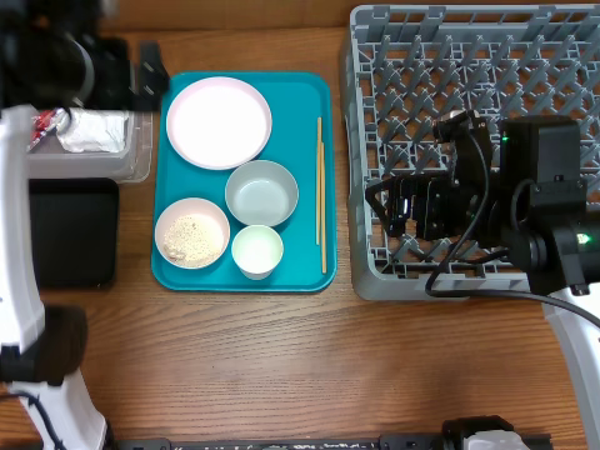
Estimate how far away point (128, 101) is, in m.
0.53
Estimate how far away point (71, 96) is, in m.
0.51
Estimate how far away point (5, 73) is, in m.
0.37
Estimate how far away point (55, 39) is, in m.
0.48
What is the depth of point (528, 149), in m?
0.49
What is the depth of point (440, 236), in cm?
60.6
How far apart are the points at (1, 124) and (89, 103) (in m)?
0.17
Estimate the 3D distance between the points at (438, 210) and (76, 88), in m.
0.38
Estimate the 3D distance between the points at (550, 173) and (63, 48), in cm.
42.4
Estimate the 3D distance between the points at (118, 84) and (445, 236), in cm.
37.1
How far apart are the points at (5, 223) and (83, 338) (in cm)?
16.9
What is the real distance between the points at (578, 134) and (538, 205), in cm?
6.6
